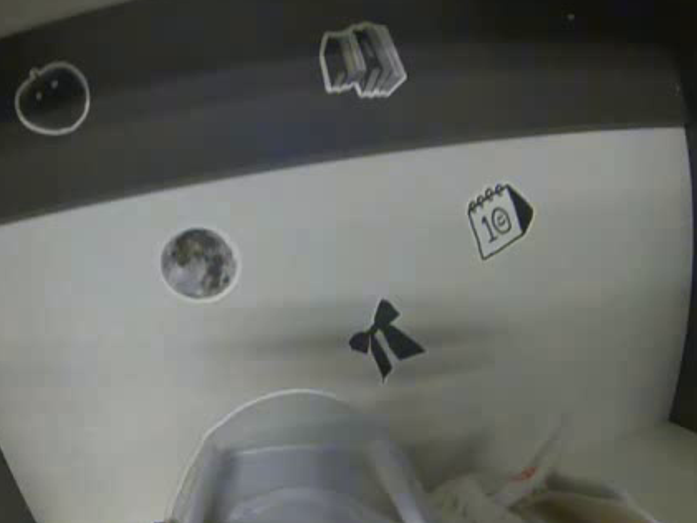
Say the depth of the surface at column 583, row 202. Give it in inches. Depth: 11.8 inches.
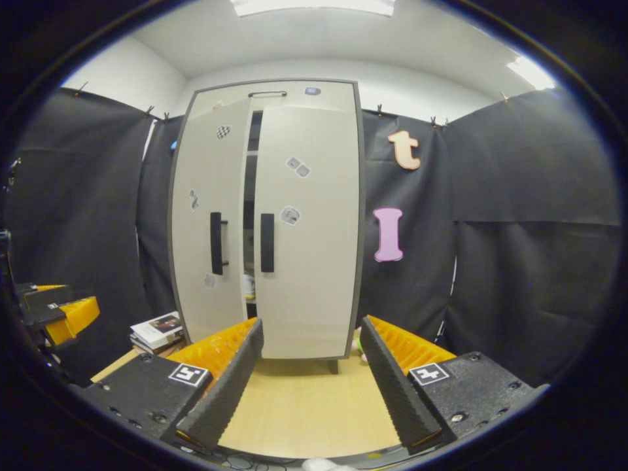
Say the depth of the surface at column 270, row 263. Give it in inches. Depth: 17.5 inches.
